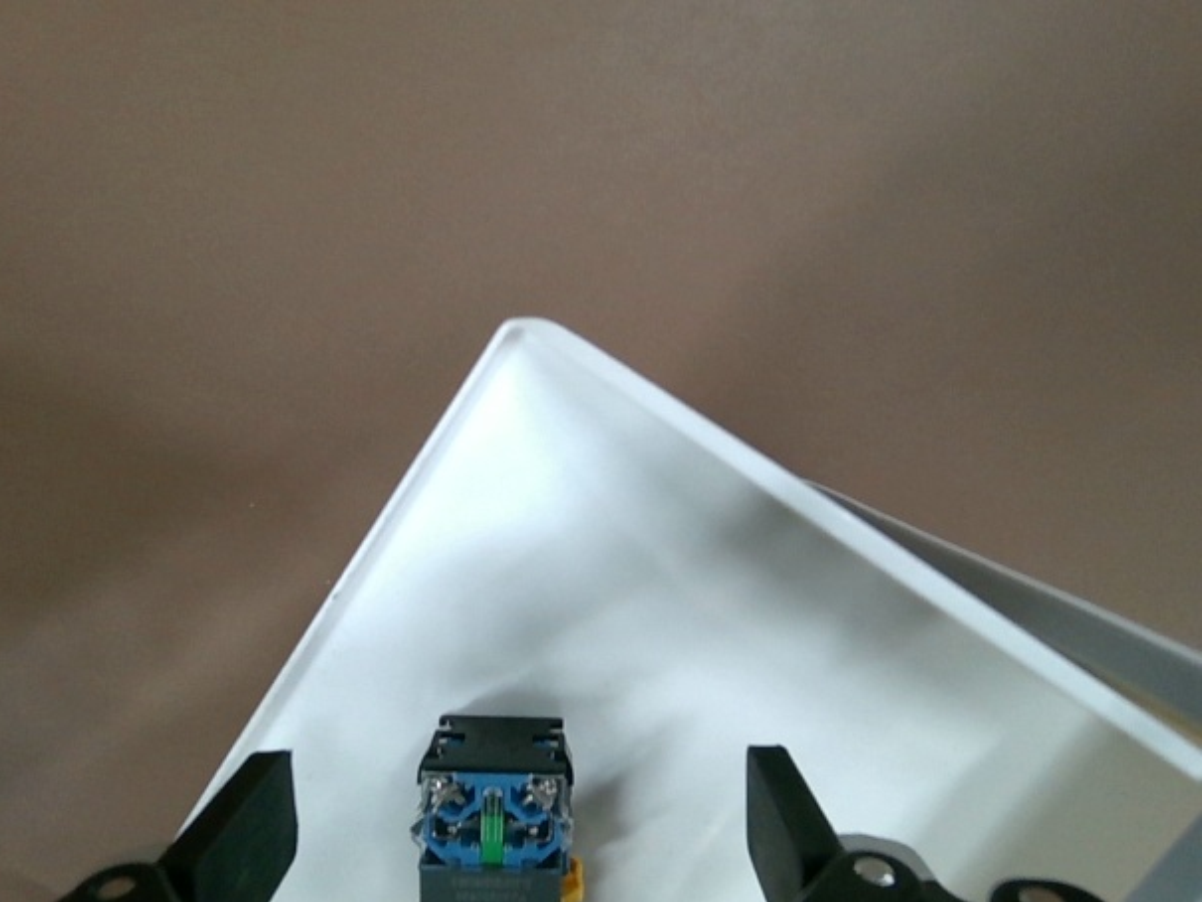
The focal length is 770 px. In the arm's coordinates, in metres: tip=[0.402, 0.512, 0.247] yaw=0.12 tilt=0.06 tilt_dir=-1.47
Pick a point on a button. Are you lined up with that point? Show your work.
Button: pixel (497, 815)
Where the gripper would land: (527, 689)
Gap right in the image ~ -0.006 m
Gap up in the image ~ -0.017 m
Image right, in the arm's axes = (cos(yaw), sin(yaw)) = (cos(0.12), sin(0.12)) = (0.993, 0.120)
Image up, in the arm's axes = (-sin(yaw), cos(yaw)) = (-0.120, 0.993)
Move = gap right * image right + gap up * image up = -0.006 * (0.993, 0.120) + (-0.017) * (-0.120, 0.993) = (-0.004, -0.018) m
Target = tip + move = (0.402, 0.512) + (-0.004, -0.018) = (0.398, 0.494) m
Distance to move = sqrt((-0.004)**2 + (-0.018)**2) = 0.018 m
Lined up (within 0.02 m)? 0.018 < 0.02, so yes
